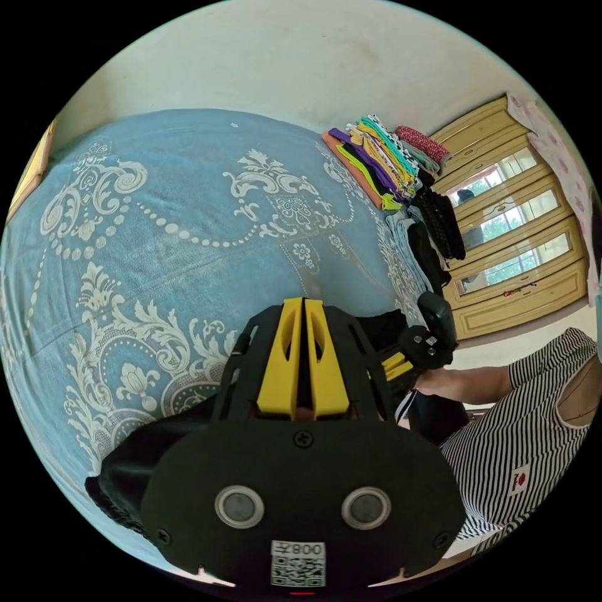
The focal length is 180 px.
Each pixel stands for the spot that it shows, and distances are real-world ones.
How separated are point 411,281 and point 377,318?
0.438m

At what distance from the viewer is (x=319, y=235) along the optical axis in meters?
0.450

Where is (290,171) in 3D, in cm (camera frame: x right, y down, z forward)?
(-3.9, -43.4, 47.0)

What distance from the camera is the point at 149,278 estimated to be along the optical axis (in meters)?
0.211

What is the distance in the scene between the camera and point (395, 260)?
0.684 m

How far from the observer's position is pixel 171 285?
23.0 centimetres

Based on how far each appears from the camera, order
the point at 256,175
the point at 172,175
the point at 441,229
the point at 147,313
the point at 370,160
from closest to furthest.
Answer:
the point at 147,313 → the point at 172,175 → the point at 256,175 → the point at 370,160 → the point at 441,229

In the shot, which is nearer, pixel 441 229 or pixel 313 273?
pixel 313 273

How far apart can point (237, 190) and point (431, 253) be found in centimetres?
98.6

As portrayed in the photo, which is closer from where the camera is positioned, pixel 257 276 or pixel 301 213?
pixel 257 276

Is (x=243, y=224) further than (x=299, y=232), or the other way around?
(x=299, y=232)

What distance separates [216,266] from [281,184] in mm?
327

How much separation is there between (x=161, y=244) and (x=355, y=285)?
459 millimetres

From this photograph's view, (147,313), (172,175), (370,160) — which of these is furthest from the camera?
(370,160)

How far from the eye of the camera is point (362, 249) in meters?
0.553

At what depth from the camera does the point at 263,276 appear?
0.327 m

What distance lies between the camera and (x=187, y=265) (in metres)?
0.251

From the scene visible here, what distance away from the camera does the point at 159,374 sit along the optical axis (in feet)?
0.623

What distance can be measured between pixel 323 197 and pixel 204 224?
1.341 feet

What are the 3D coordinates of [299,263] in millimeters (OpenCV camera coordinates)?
(-7, -96, 384)

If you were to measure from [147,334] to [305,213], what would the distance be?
1.498 feet

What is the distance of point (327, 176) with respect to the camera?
59.0cm

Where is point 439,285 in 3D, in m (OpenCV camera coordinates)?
(0.712, -0.112, 0.756)
